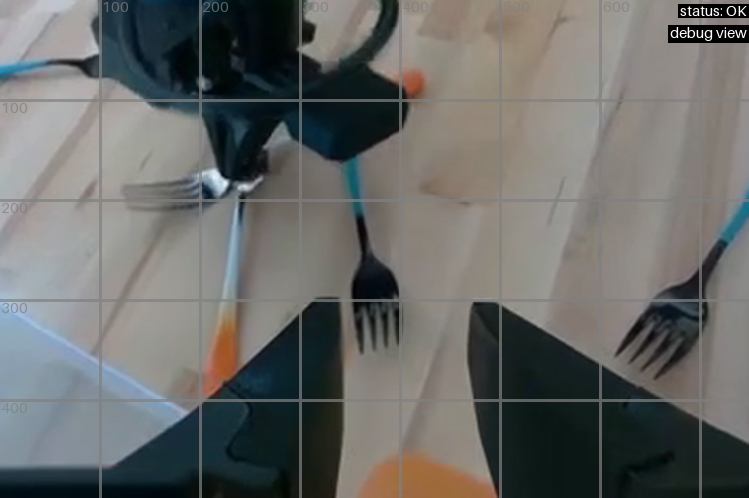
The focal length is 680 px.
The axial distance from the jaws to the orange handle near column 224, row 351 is 9.0in.
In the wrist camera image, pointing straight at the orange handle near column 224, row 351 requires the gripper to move down.
